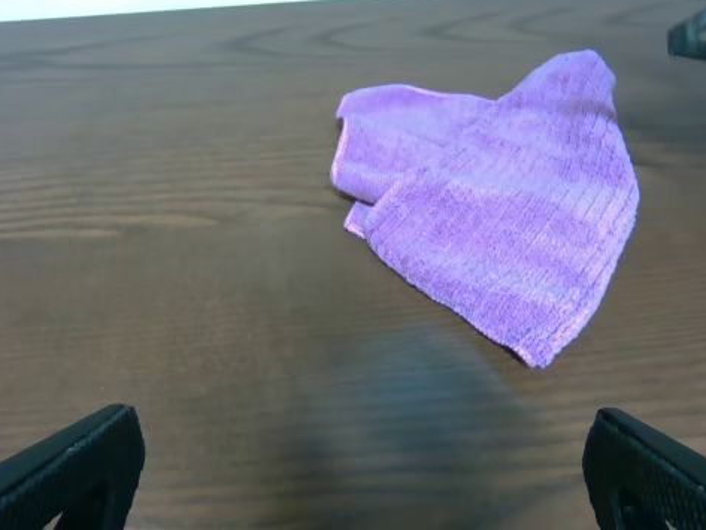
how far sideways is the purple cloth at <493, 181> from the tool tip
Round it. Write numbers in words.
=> nine centimetres right
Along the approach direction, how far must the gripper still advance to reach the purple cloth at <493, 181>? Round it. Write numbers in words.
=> twenty-five centimetres
